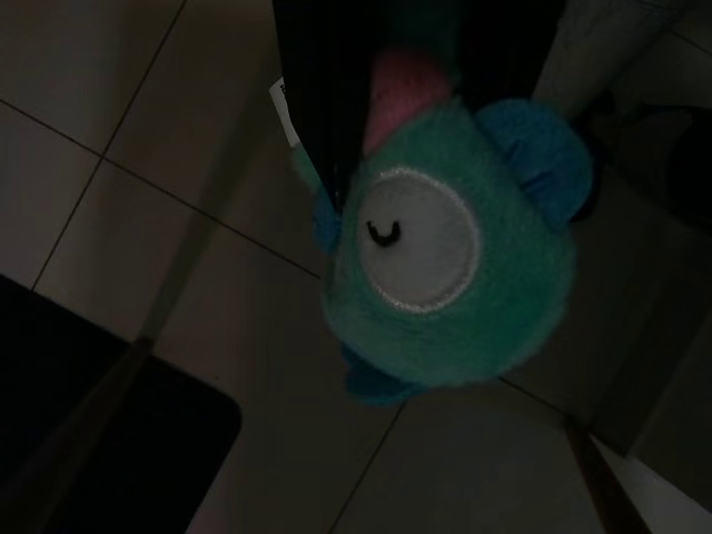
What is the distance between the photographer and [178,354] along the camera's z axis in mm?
724

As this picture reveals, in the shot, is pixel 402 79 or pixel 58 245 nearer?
pixel 402 79

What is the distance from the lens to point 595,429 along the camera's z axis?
67.2 cm

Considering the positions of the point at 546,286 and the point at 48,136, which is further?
the point at 48,136

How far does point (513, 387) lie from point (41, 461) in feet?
2.087

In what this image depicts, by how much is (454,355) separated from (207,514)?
83.6 centimetres

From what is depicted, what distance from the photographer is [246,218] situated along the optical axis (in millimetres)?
709

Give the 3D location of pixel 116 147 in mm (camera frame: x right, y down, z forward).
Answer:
(-390, -205, 706)

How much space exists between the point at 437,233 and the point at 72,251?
805mm

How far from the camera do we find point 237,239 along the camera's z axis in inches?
28.02

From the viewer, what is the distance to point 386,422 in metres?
0.739

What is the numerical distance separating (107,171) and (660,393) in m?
0.883

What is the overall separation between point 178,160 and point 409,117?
0.720m

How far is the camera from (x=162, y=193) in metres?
0.709

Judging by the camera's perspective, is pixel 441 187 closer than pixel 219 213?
Yes

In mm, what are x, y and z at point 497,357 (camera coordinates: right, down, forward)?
(23, 14, 73)

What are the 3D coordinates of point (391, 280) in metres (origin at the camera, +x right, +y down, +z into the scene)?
(0.005, 0.001, 0.072)

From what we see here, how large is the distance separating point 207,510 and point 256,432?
16.6 centimetres

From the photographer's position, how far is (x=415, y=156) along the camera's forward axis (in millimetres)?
67

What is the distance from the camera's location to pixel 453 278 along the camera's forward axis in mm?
67

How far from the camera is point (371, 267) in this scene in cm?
7.3
